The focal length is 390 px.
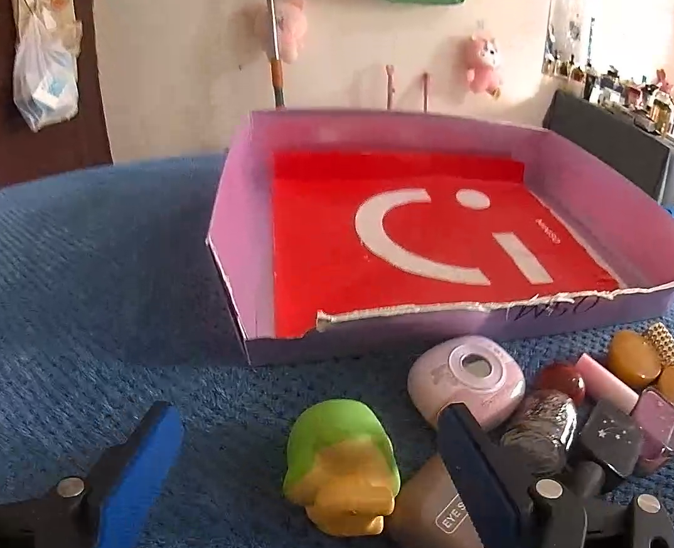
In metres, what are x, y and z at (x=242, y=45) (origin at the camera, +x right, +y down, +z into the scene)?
(-0.310, -0.805, 1.155)

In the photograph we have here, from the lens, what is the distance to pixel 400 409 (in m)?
0.16

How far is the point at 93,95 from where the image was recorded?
1.08 m

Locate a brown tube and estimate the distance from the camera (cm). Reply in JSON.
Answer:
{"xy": [443, 526], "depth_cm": 10.2}

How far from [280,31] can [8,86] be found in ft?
2.71

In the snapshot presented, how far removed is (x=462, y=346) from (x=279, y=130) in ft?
0.81

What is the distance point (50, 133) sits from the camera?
0.83m

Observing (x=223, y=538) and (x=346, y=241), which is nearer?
(x=223, y=538)

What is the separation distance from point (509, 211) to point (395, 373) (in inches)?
8.79

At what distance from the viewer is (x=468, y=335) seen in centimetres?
17.1

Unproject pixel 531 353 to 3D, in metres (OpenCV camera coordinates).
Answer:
(0.107, 0.041, 0.190)

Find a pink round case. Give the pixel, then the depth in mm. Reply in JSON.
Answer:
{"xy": [468, 381], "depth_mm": 146}

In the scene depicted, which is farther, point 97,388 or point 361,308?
point 361,308

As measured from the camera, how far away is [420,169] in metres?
0.35

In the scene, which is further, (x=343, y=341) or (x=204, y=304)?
(x=204, y=304)

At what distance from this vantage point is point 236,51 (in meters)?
1.16

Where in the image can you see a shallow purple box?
(230, 218)

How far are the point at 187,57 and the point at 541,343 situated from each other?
4.589 feet

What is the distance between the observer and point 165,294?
0.697 feet

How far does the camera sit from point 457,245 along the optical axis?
272 millimetres
